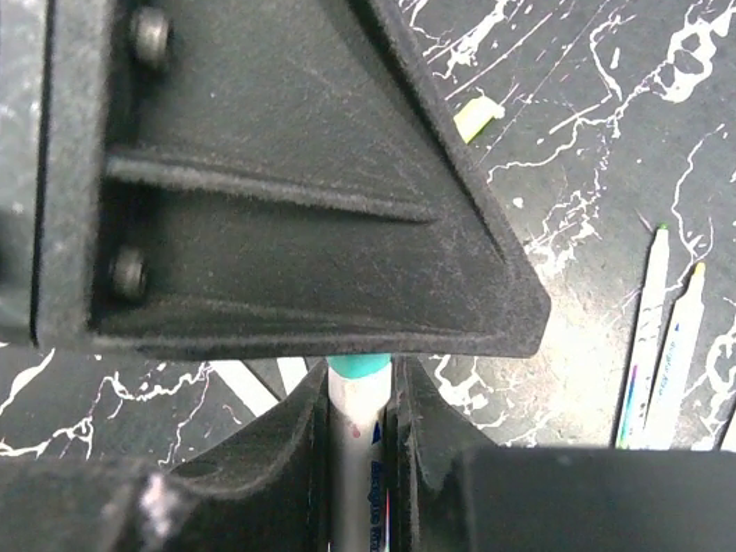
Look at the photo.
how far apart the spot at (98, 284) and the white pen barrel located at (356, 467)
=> 0.065 m
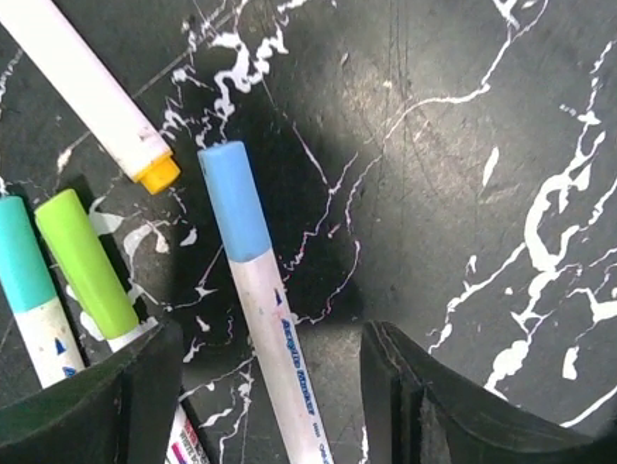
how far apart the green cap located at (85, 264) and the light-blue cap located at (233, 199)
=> 0.044 m
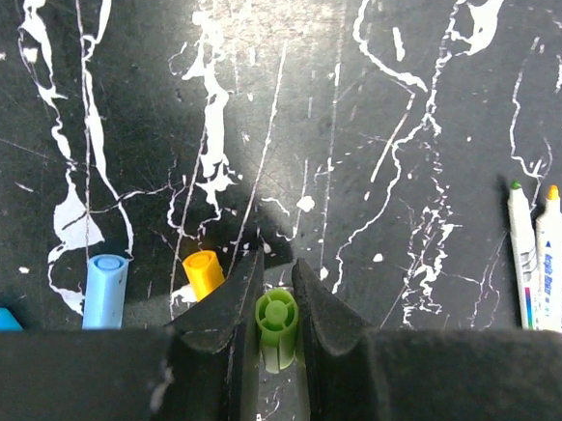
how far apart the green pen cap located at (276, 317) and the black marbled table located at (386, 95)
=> 0.087 m
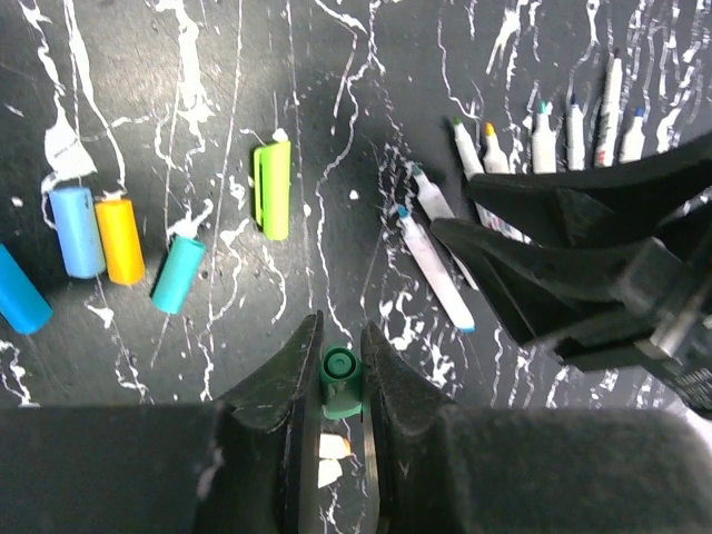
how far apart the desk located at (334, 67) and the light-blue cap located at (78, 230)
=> 0.123 m
